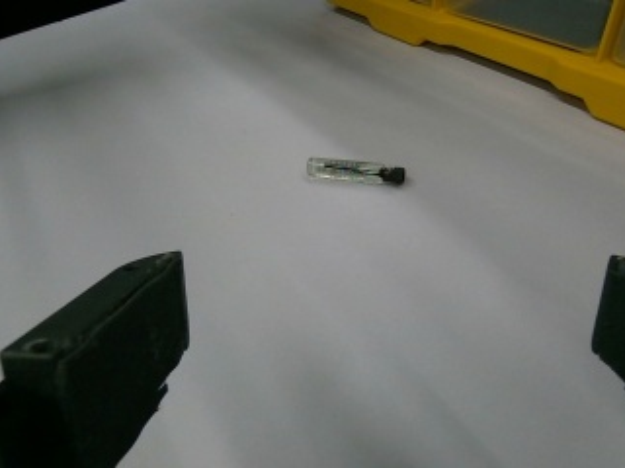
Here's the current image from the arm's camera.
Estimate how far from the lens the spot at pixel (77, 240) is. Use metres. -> 0.235m
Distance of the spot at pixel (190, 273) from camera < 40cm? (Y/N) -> Y
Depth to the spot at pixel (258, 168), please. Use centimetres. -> 24.6cm
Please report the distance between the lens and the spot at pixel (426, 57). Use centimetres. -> 29.6cm
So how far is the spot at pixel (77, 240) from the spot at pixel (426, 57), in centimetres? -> 25.1cm
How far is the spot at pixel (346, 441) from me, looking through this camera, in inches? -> 5.5in
